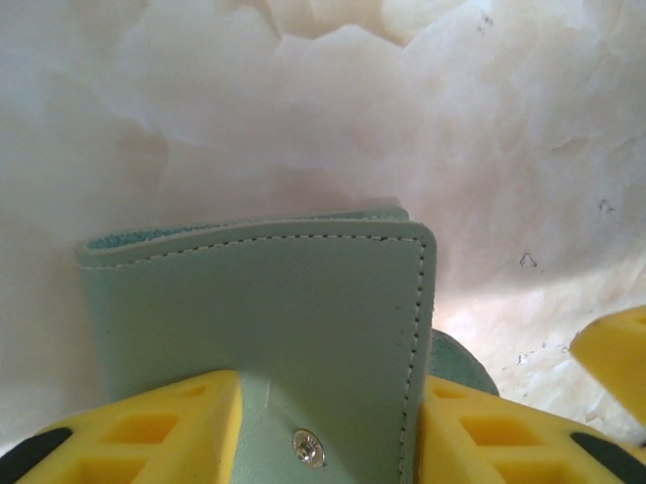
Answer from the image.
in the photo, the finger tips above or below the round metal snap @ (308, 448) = above
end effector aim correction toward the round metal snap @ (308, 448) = left: 0.2 centimeters, down: 0.4 centimeters
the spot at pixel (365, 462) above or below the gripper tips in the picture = below
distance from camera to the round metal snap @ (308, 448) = 8.4 centimeters
